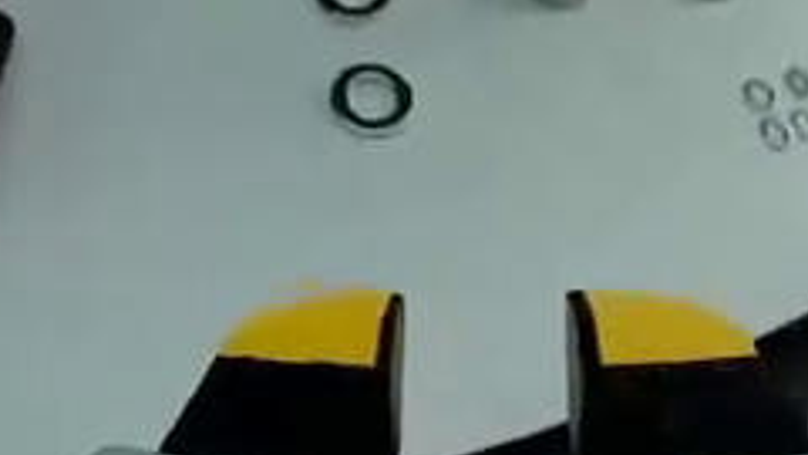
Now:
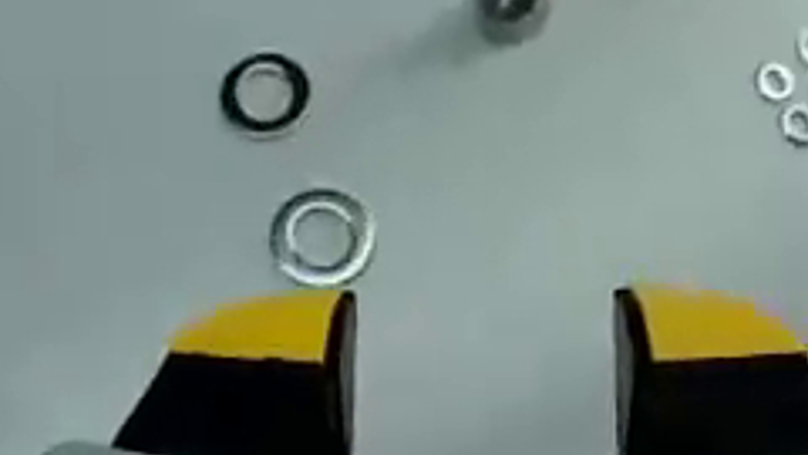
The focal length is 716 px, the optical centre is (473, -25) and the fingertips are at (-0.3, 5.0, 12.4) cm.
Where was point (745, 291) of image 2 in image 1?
[703, 294]
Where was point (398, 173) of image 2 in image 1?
[446, 76]
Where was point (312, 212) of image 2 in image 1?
[369, 81]
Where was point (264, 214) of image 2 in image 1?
[331, 73]
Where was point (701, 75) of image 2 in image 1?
[701, 75]
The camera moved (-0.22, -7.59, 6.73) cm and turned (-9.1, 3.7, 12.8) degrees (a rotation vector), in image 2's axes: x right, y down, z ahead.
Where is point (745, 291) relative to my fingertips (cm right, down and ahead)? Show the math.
In image 1: (703, 294)
Lens distortion: too large to triangulate
Depth ≈ 24.6 cm
Right of the camera ≈ 10.7 cm
Down from the camera ≈ 12.3 cm
Offset = (right, down, depth) - fingertips = (10.7, 12.3, 24.6) - (-0.3, 5.0, 12.4) = (11.0, 7.3, 12.2) cm
Would the fingertips close on that exact spot? no
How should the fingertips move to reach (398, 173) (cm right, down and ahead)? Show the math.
In image 1: (446, 76)
Lens distortion: small
With the camera's turn undone = (446, 76) rotated by (9.1, -3.7, -12.8) degrees = (411, -29)
Parallax in y = -29 - 173 = -202 px
Pixels from centre = -29 - (-25) = -4 px
Depth = (focal length · move down - pixels from centre · move ahead) / parallax = (716 · (-7.59) - (-4) · 6.73) / (-202) = (-5434.44 - (-26.92)) / (-202) = -5407.52 / (-202) = 26.8 cm
Right of the camera ≈ -2.9 cm
Down from the camera ≈ 7.6 cm
Offset = (right, down, depth) - fingertips = (-2.9, 7.6, 26.8) - (-0.3, 5.0, 12.4) = (-2.6, 2.6, 14.4) cm
Would the fingertips close on that exact spot? no
